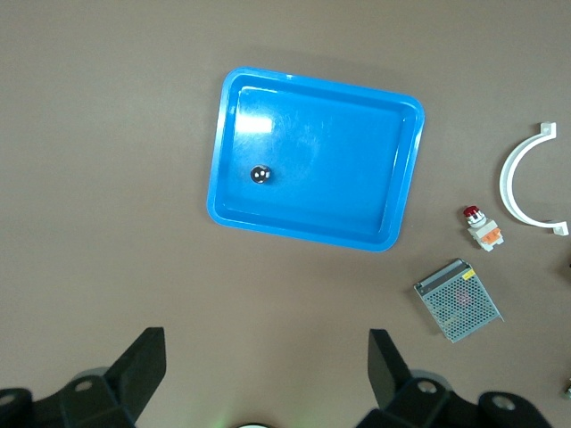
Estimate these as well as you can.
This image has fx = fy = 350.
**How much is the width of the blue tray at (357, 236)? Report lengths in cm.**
Approximately 33.4 cm.

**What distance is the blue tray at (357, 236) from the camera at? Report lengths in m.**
It's 0.610 m away.

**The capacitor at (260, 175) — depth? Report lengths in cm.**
Close to 56.0 cm.

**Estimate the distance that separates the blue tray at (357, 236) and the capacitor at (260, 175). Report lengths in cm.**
Approximately 20.1 cm.

